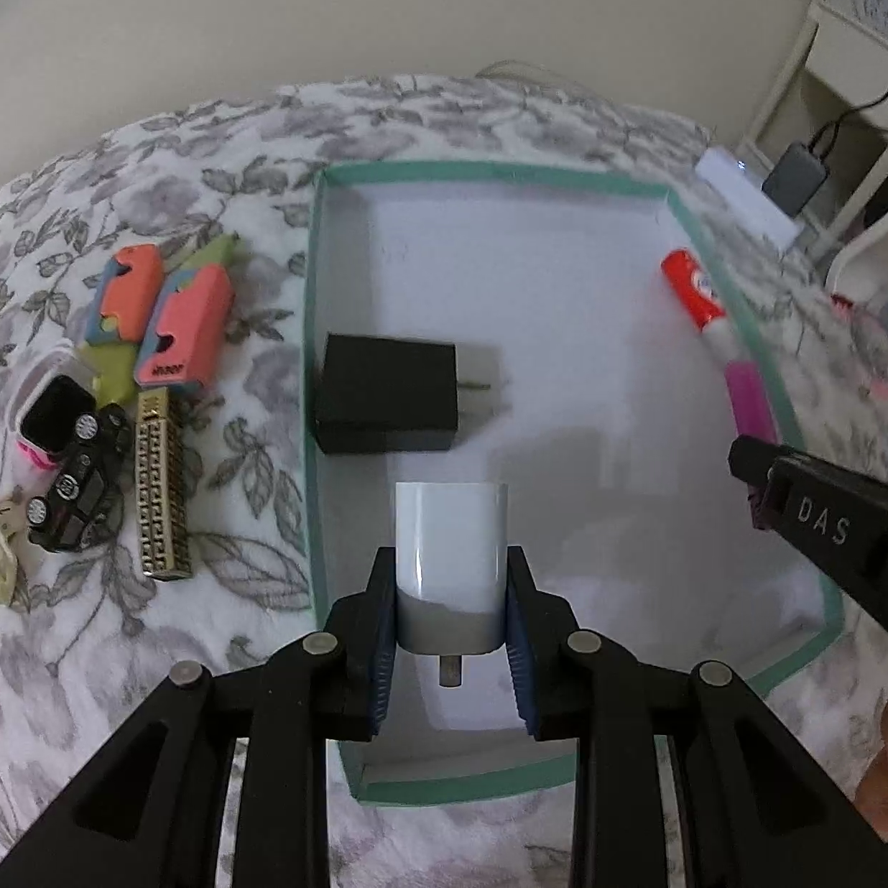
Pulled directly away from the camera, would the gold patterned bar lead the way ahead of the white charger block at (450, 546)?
Yes.
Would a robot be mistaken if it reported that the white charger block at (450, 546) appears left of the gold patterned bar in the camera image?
Yes.
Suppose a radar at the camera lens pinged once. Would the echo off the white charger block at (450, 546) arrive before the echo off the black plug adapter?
Yes.
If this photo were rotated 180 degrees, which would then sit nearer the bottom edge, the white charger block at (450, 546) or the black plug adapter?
The black plug adapter.
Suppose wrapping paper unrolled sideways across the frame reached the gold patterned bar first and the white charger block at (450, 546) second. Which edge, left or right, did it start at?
Left.
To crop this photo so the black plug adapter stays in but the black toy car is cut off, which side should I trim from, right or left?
Left.
